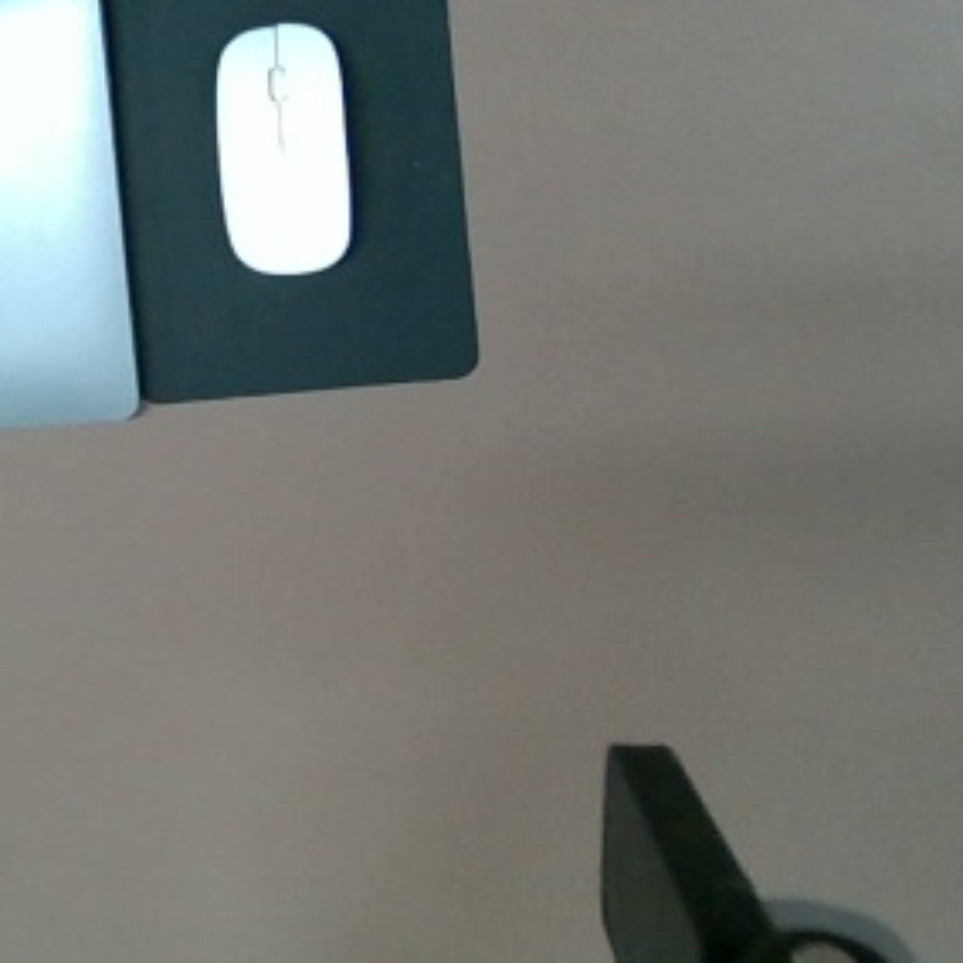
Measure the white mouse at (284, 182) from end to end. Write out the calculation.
Actual size ≈ 11.3 cm
Endpoints: (275, 25), (290, 272)
Size in pixels = sqrt((290 - 275)^2 + (272 - 25)^2) = 247 px
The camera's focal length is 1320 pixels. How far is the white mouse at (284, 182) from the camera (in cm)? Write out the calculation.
Distance = focal length * actual size / size in pixels = 1320 * 11.3 / 247 = 60.4 cm
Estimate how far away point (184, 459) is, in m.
0.637
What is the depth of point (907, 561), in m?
0.614
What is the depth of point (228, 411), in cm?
63.2
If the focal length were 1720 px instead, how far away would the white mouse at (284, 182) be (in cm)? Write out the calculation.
Distance = focal length * actual size / size in pixels = 1720 * 11.3 / 247 = 78.7 cm
